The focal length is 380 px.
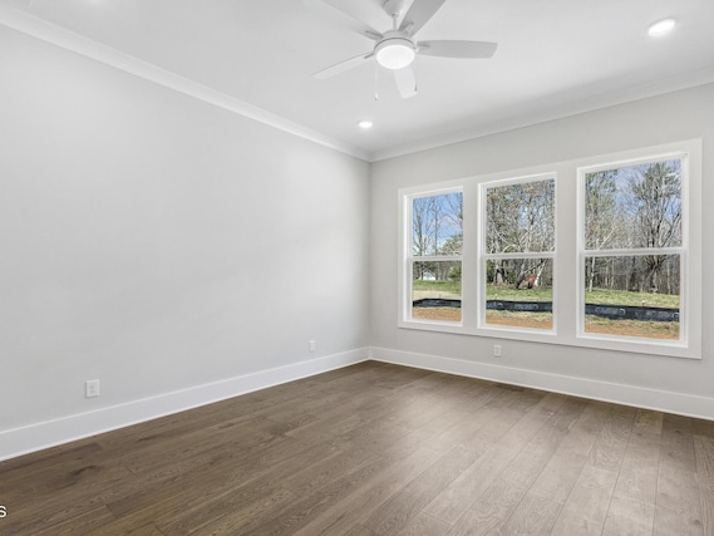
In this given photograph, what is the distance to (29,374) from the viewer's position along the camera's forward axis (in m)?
2.59

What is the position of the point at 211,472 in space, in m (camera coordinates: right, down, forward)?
(-0.87, 1.22, 2.30)

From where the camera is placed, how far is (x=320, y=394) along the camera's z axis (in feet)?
12.4

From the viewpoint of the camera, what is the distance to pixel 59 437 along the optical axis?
8.85 ft

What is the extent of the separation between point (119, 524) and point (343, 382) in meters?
2.55

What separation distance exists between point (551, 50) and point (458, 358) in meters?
3.18

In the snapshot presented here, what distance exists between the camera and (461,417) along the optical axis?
10.3ft

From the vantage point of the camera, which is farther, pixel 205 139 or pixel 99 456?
pixel 205 139

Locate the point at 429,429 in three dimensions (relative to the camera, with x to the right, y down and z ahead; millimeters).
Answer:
(558, 1235, 2898)

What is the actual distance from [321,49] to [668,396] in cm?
402

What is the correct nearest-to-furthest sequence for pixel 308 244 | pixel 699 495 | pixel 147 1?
1. pixel 699 495
2. pixel 147 1
3. pixel 308 244

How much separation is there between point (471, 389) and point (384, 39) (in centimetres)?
322

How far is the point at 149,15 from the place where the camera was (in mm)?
2516

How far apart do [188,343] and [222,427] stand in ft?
2.73

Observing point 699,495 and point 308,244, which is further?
point 308,244

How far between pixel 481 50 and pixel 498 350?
119 inches

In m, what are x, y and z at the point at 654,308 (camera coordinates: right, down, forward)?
(2.70, 0.37, 3.40)

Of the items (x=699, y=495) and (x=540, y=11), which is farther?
(x=540, y=11)

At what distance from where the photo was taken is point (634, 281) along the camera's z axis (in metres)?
3.49

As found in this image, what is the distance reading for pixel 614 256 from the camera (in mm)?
3573

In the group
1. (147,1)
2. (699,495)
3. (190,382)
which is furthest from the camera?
(190,382)

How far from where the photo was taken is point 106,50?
289 cm

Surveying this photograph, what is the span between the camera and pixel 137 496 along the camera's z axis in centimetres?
206
